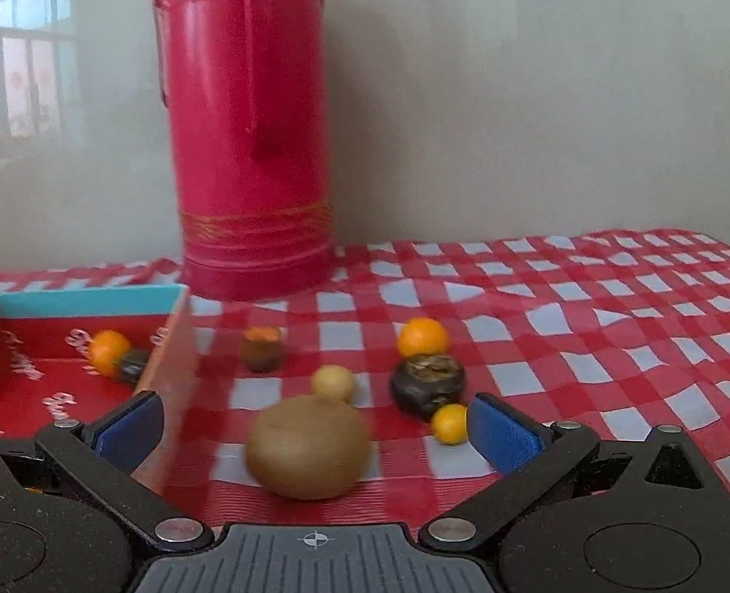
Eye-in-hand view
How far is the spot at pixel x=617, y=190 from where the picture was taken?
Looks like 55.9 cm.
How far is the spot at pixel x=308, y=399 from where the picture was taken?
Looks like 21.3 cm.
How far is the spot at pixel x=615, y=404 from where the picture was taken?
Looks like 26.1 cm.
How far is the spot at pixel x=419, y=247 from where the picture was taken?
Looks like 51.4 cm.
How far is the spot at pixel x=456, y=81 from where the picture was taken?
Looks like 48.6 cm.
